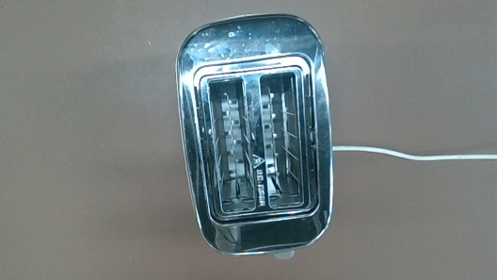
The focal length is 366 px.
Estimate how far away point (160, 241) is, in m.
0.60
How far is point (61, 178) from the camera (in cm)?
57.7
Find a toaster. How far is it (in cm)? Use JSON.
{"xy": [252, 174], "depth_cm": 38.9}
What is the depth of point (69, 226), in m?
0.59
